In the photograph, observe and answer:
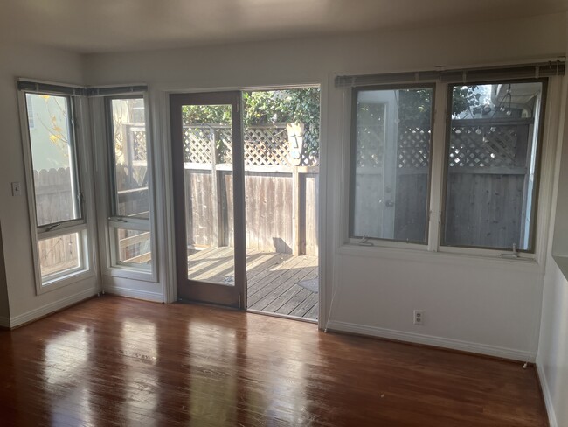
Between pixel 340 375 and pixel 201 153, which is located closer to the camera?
pixel 340 375

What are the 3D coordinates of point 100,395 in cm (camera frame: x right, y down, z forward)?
(-115, 113, 279)

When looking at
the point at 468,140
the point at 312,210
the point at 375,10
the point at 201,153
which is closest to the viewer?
the point at 375,10

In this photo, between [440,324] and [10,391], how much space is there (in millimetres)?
2996

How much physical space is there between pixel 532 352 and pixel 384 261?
1.19 metres

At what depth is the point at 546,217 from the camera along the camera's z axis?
2992 mm

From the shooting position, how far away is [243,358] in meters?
3.27

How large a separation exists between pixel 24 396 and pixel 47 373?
0.93 feet

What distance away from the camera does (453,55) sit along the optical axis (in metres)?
3.14

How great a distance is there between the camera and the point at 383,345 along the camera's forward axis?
11.4 feet

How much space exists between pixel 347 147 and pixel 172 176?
1727mm

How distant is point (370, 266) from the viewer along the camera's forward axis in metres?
3.56

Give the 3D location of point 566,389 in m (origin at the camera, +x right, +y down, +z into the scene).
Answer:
(1.38, 0.86, 2.17)

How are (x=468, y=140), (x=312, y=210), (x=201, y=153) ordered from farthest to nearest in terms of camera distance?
(x=312, y=210), (x=201, y=153), (x=468, y=140)

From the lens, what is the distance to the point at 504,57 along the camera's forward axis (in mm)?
2998

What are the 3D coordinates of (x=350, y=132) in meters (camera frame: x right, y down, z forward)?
(0.53, -0.64, 3.52)

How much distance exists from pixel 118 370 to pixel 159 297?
1383mm

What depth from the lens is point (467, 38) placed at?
3086mm

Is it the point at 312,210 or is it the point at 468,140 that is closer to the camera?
the point at 468,140

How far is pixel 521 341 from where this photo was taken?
10.4 feet

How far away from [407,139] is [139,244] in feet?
9.19

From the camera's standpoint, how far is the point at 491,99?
3133 millimetres
